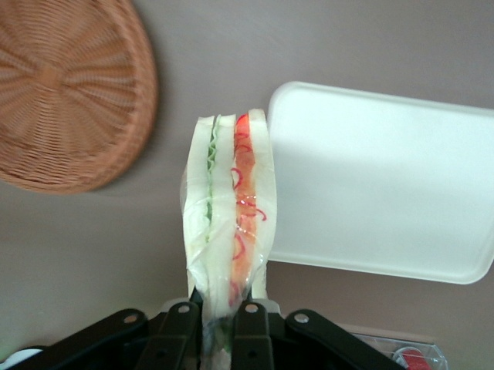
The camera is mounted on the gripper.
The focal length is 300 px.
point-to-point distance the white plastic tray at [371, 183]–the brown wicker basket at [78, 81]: 42.4 cm.
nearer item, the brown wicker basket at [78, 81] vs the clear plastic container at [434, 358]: The brown wicker basket.
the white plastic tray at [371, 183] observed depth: 43.5 cm.
